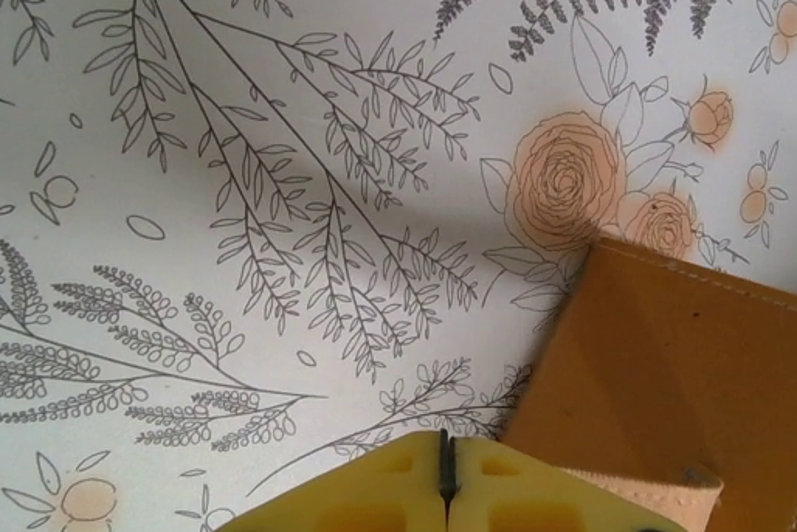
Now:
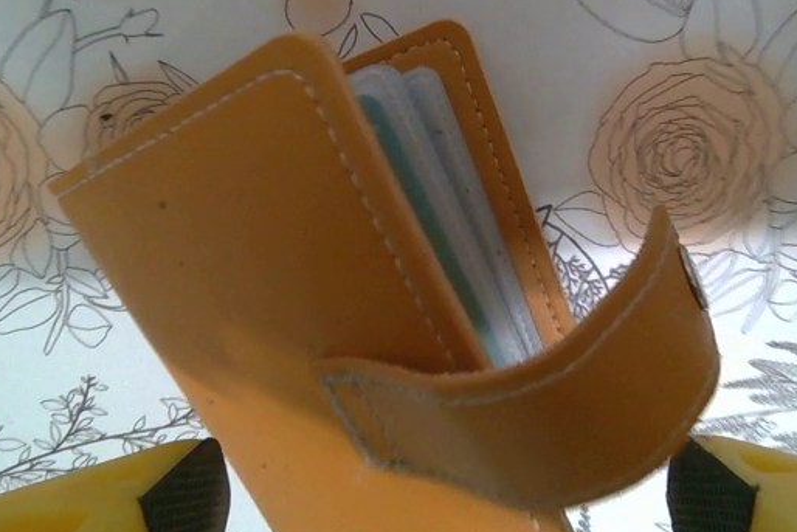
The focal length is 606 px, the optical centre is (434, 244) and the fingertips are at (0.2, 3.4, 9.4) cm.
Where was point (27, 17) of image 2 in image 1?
[656, 136]
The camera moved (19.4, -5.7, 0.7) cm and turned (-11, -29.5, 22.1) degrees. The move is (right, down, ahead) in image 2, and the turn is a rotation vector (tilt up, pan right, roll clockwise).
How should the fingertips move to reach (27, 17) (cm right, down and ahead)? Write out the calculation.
Same point in image 1: (656, 136)
Lens distortion: small
With the camera's turn undone = (656, 136) rotated by (11, 29.5, -22.1) degrees = (1050, -266)
Parallax in x = 1050 - 27 = 1023 px
Pixels from centre = 1050 - 434 = 616 px
Depth = (focal length * move right - pixels from centre * move ahead) / parallax = (606 * 19.4 - 616 * 0.7) / 1023 = (11756.4 - 431.2) / 1023 = 11325.2 / 1023 = 11.1 cm
Right of the camera: about -7.6 cm
Down from the camera: about -4.2 cm
From the fingertips = (right, down, depth) - fingertips = (-7.6, -4.2, 11.1) - (0.2, 3.4, 9.4) = (-7.8, -7.6, 1.7) cm
If I closed now, would that point be between the fingertips? no
